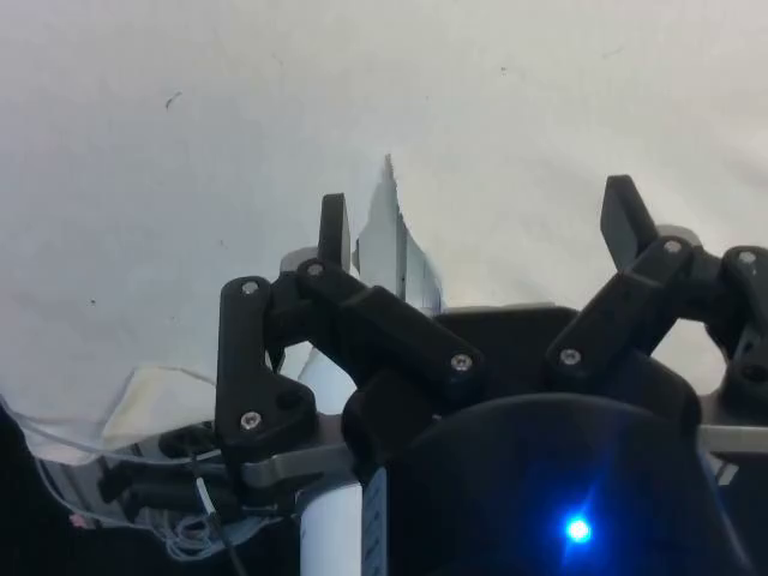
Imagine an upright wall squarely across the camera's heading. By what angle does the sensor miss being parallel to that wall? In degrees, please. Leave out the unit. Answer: 47
